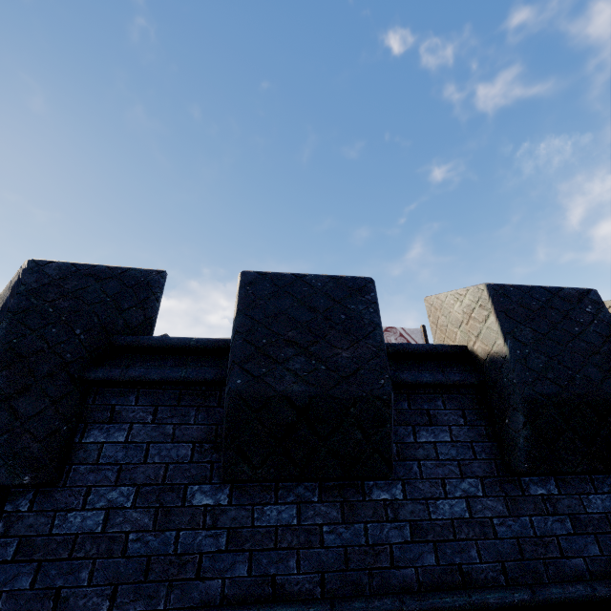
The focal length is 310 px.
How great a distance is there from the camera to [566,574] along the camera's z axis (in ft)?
8.28

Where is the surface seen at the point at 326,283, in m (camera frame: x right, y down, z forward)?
(0.20, -0.22, 2.99)

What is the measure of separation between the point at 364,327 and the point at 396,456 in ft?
3.99

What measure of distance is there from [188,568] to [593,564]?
10.9ft

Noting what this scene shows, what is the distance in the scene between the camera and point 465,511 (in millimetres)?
2654

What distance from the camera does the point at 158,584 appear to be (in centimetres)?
220

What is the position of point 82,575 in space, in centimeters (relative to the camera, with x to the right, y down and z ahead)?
(-159, 192, 218)

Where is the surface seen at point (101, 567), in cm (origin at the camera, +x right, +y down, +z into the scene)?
(-147, 189, 221)

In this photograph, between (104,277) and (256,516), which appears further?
(104,277)

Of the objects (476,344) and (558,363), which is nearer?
(558,363)

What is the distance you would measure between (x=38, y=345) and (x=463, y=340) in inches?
165

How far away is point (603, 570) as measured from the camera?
2566mm

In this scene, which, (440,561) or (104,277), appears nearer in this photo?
(440,561)

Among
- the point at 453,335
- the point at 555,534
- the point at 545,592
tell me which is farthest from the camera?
the point at 453,335

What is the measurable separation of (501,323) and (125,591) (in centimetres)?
380

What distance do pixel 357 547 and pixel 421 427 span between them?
115 cm

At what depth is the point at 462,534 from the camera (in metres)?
2.57

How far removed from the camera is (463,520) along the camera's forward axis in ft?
8.59

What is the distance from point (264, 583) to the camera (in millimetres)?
2271

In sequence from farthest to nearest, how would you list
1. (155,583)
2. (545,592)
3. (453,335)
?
(453,335) → (545,592) → (155,583)

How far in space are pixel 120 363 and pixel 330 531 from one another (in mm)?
2380

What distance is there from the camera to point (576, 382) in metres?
2.79

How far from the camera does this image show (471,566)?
247 cm
